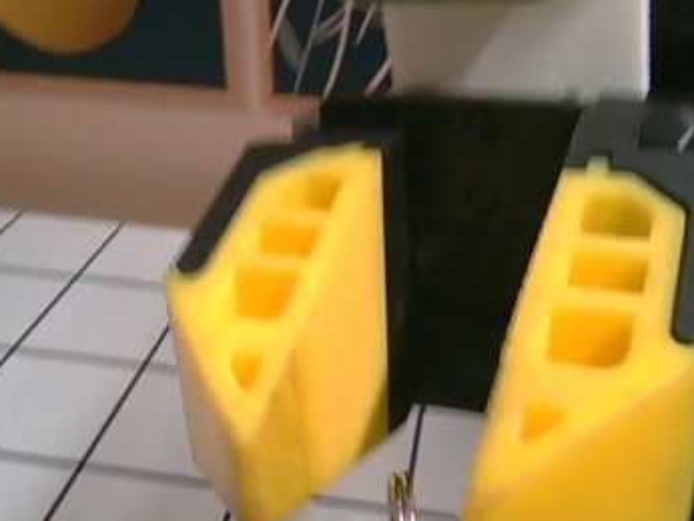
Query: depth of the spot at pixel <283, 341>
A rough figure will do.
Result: 4 in.
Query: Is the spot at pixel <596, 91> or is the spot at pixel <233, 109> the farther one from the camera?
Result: The spot at pixel <233, 109>.
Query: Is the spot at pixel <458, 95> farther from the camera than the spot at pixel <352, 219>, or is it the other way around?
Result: The spot at pixel <458, 95>.
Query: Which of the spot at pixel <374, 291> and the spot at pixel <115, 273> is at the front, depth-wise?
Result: The spot at pixel <374, 291>.
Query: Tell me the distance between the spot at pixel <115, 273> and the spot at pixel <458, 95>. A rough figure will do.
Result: 22 in.
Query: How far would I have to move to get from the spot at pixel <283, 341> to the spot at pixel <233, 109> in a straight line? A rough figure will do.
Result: 26 in.
